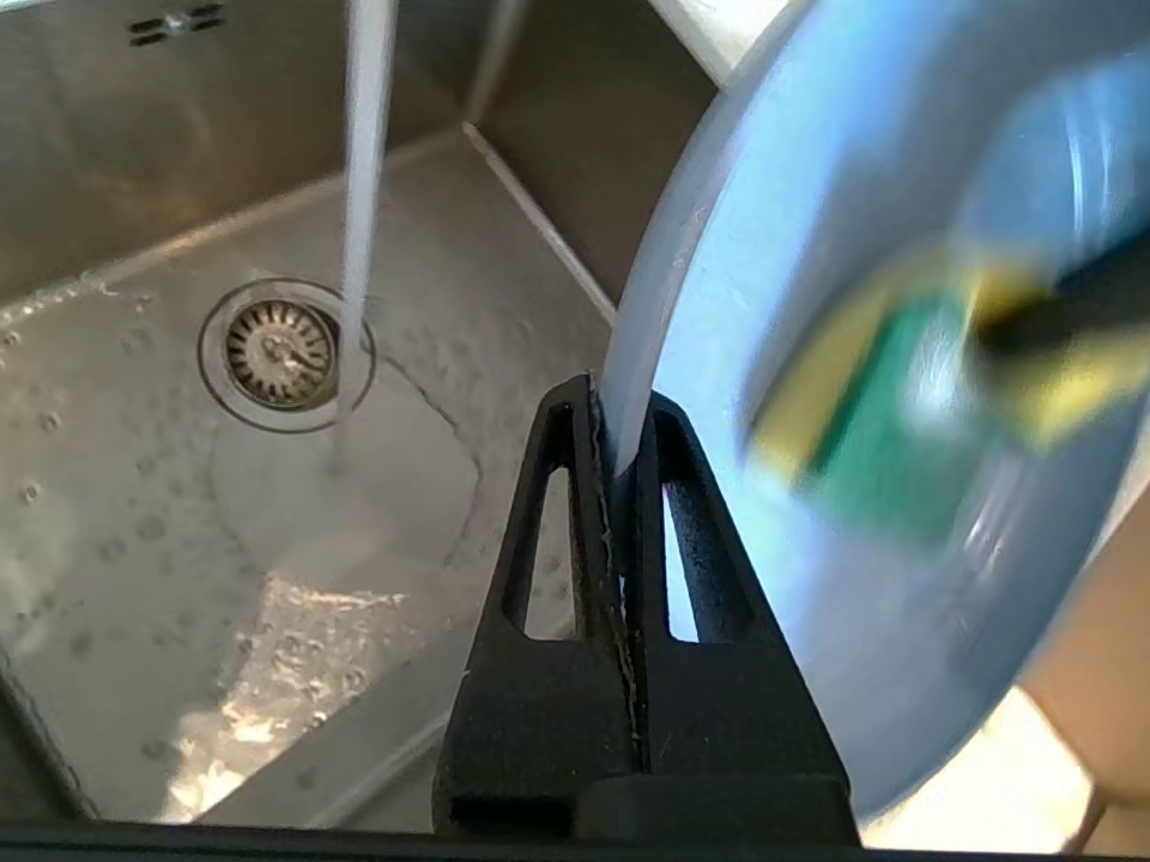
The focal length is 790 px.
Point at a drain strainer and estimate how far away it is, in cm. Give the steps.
Position in the image: (282, 337)
Edges: (281, 299), (281, 410)
Apparent size = 410 - 299 = 111 px
Actual size ≈ 8.3 cm
Depth = focal length · actual size / apparent size = 790 · 8.3 / 111 = 59.1 cm
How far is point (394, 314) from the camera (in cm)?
59.8
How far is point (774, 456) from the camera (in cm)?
17.8
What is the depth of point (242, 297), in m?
0.565
